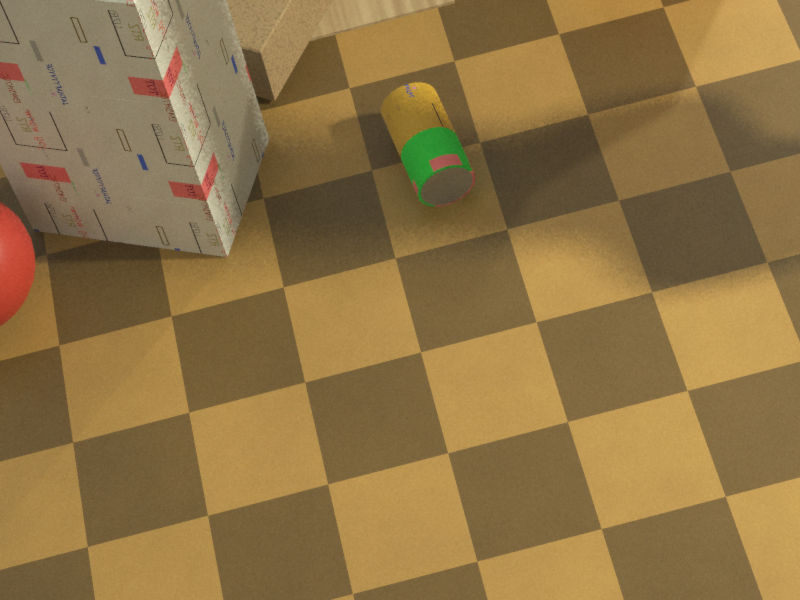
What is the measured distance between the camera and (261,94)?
0.872m

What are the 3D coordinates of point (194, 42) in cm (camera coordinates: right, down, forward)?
(-8.1, -10.1, 75.8)

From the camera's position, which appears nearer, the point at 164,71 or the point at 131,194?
the point at 164,71

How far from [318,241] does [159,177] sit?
0.257 ft

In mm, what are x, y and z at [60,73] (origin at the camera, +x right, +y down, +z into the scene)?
(-131, -87, 744)

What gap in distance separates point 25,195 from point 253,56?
0.382 ft

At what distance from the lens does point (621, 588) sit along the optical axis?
28.40 inches

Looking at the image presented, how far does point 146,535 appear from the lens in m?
0.761

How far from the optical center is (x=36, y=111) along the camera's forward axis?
77.1cm

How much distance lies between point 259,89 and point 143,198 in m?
0.093

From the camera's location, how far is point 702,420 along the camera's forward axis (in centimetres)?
75.6

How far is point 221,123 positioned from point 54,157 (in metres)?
0.070

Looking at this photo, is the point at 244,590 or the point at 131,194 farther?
the point at 131,194

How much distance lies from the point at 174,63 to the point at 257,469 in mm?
164

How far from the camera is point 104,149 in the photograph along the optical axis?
2.565ft

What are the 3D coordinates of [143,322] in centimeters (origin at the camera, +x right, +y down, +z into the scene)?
(-10.9, 1.0, 81.7)

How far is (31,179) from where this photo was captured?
81.5 cm

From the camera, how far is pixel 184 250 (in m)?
0.833

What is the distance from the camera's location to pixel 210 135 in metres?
0.789

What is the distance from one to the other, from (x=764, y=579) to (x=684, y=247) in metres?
0.153

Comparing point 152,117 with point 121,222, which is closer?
point 152,117
